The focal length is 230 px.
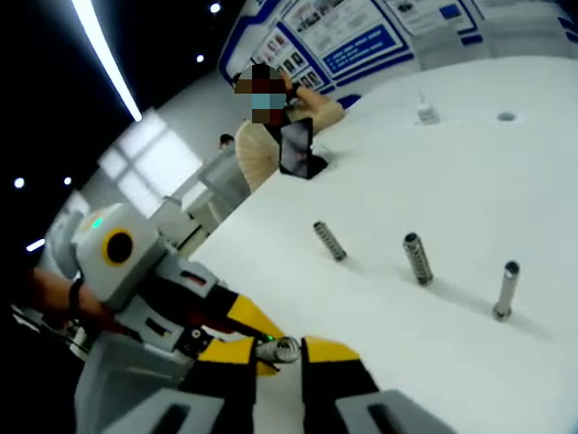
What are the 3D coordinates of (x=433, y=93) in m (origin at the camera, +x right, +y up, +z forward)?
(0.411, 0.357, 0.496)

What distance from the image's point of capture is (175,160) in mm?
3889

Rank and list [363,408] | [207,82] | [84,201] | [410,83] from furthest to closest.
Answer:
[207,82] > [84,201] > [410,83] > [363,408]

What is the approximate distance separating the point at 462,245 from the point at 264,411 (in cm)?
25.0

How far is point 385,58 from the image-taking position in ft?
5.78

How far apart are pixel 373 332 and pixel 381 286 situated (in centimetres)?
4.9

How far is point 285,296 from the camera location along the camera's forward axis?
0.939ft

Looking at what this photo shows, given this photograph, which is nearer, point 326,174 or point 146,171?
point 326,174

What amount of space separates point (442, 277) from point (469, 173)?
0.16m

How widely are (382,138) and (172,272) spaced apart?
19.05 inches

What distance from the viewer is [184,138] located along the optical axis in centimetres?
390.6

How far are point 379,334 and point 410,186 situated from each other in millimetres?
210

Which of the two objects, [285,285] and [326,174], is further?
[326,174]

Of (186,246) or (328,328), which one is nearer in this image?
(328,328)

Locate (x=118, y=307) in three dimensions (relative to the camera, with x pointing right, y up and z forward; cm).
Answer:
(-13.1, -6.8, 13.2)

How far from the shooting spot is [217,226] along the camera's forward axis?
8.950 feet

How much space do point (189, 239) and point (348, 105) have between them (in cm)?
357.5

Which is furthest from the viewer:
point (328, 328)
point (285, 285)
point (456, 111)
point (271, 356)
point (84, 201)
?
point (84, 201)

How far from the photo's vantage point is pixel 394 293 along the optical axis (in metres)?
0.19

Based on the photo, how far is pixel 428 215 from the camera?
9.20 inches

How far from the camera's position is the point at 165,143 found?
12.341 feet

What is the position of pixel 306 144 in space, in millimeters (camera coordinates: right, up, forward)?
(42, 169, 524)

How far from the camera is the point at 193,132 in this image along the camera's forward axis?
3.96 m
